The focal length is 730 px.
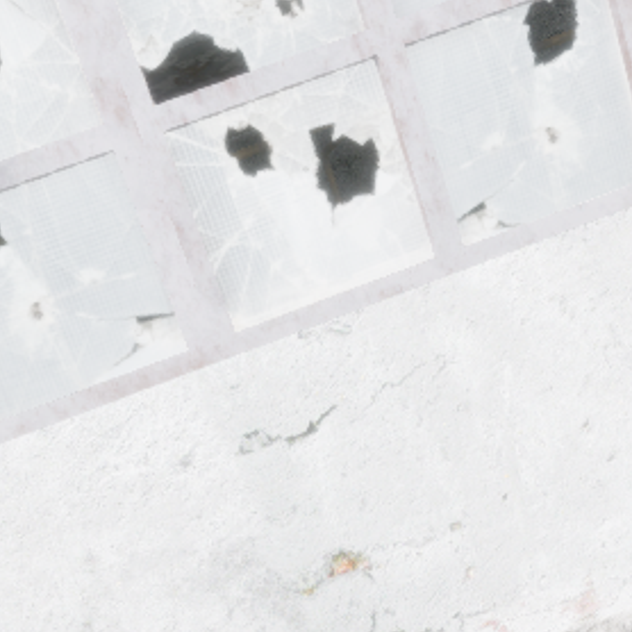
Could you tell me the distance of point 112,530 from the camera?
12.0ft

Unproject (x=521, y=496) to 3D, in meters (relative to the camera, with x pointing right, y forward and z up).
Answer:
(1.14, 4.14, -1.04)

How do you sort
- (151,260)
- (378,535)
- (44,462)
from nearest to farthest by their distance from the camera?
(44,462) < (378,535) < (151,260)

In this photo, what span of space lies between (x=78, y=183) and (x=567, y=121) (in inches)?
804

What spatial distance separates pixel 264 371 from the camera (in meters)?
3.82

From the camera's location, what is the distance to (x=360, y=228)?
74.8ft

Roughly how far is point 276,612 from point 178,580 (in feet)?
1.89

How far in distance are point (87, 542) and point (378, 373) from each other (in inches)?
70.7

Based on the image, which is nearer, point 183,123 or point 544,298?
point 183,123

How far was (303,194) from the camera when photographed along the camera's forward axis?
22411 millimetres

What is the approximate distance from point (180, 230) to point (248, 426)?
1.07m

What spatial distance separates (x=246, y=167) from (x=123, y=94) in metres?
18.6

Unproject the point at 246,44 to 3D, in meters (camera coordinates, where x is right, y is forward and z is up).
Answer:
(-1.37, 14.10, 4.81)

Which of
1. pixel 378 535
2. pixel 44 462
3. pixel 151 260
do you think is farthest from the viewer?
pixel 151 260

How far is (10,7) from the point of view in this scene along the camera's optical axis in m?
8.97

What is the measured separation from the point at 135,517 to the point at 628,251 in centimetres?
303

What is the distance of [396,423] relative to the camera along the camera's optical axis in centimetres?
398

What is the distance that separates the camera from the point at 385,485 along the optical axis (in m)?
3.97

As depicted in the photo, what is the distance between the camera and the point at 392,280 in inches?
158

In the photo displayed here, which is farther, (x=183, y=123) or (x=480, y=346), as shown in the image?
(x=480, y=346)

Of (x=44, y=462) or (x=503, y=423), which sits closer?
(x=44, y=462)

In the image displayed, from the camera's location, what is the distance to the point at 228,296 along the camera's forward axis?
21915 millimetres

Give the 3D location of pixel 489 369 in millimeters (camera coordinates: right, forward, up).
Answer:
(924, 4092, -322)
